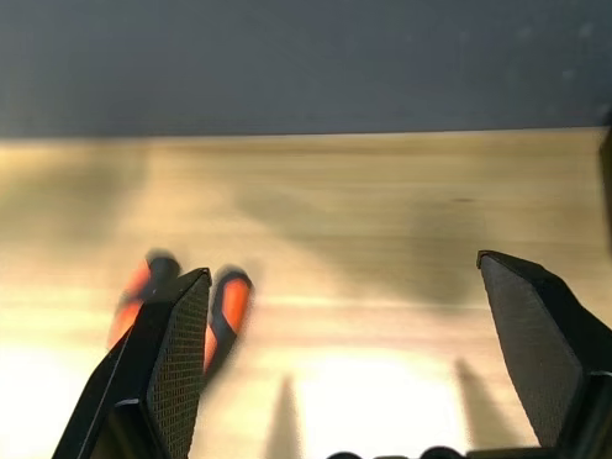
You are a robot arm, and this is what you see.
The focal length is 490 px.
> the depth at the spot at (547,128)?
The spot at (547,128) sits about 28.0 centimeters away.
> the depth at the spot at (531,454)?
The spot at (531,454) sits about 6.5 centimeters away.
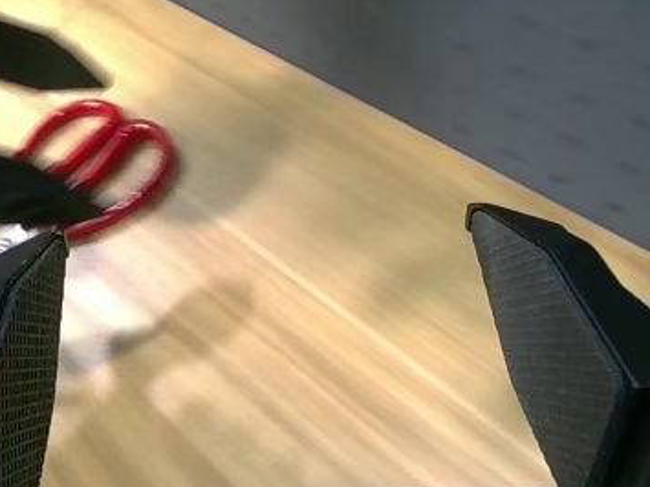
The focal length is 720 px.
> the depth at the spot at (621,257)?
The spot at (621,257) sits about 31.7 centimeters away.
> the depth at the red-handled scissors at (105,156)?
The red-handled scissors at (105,156) sits about 37.4 centimeters away.
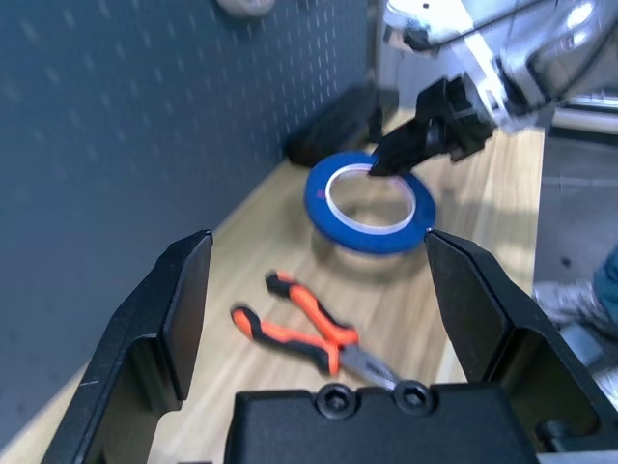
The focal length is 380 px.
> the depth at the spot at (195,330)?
The spot at (195,330) sits about 10.6 centimeters away.
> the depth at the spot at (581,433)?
The spot at (581,433) sits about 6.7 centimeters away.
